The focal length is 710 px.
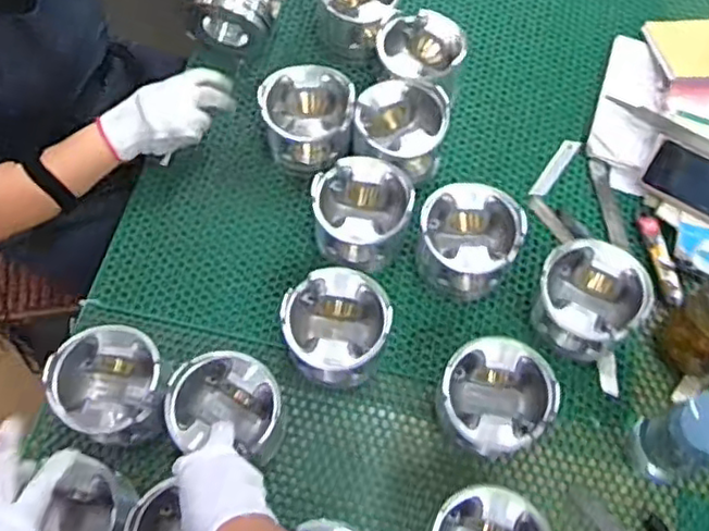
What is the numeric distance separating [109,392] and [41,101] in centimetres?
38.2

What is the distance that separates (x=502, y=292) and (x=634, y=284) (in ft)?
0.500

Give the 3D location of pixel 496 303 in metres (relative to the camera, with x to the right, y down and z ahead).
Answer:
(0.171, 0.045, 0.858)

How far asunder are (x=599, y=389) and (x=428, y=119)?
1.275 feet

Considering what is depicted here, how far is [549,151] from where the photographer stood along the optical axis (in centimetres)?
95.9

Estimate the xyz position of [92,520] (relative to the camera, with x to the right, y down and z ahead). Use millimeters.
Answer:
(-264, 258, 718)

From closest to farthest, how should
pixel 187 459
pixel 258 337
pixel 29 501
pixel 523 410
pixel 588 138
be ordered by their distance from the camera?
pixel 29 501
pixel 187 459
pixel 523 410
pixel 258 337
pixel 588 138

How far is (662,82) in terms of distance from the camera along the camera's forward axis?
3.193 feet

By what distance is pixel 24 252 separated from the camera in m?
1.131

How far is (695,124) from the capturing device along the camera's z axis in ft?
3.056

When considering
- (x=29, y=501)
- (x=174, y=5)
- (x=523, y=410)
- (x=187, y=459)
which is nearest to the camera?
(x=29, y=501)

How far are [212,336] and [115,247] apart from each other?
171 millimetres

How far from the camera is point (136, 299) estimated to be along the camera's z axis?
2.785 feet

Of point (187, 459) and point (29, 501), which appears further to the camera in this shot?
point (187, 459)

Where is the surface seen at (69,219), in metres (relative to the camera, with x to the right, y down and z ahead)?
(-0.458, -0.074, 1.140)

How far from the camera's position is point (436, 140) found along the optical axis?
2.812 ft

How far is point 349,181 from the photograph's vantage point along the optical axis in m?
0.845

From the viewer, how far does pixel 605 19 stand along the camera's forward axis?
1.053 metres

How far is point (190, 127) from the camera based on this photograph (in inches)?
33.49

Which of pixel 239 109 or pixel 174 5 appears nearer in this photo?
pixel 239 109

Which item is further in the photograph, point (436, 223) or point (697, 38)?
point (697, 38)

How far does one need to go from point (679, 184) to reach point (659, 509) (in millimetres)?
378

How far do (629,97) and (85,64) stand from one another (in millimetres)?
733
